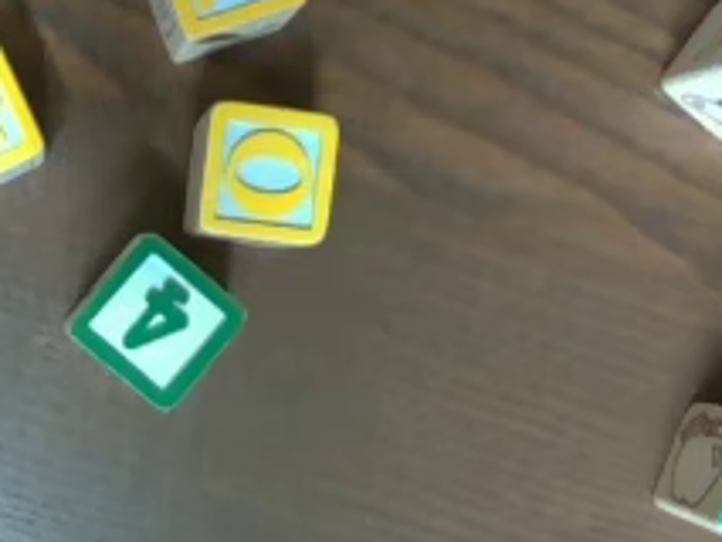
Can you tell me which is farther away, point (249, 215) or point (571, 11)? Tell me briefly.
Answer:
point (571, 11)
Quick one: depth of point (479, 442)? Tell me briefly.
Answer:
Point (479, 442) sits about 297 millimetres away.
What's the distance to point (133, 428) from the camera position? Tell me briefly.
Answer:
272 millimetres.
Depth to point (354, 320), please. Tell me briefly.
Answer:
Looks like 288 millimetres.
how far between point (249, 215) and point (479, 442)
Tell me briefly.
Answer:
93 millimetres
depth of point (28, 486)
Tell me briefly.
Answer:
Approximately 264 millimetres.
